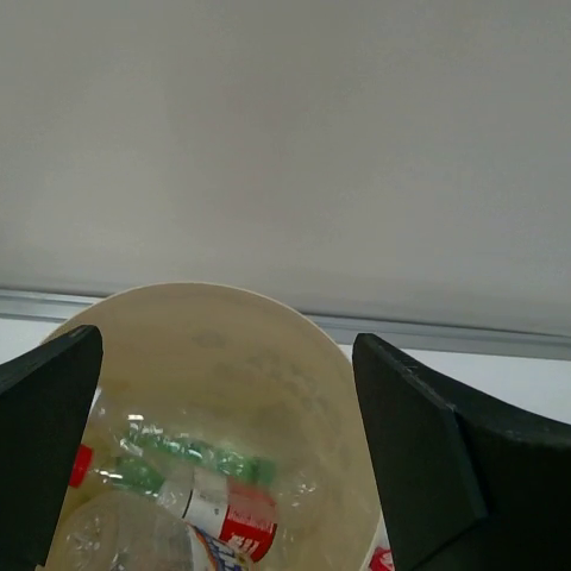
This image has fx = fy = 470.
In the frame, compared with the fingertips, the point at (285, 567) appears lower.
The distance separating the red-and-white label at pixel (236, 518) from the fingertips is 11 inches.
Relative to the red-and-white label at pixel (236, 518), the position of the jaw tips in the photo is higher.
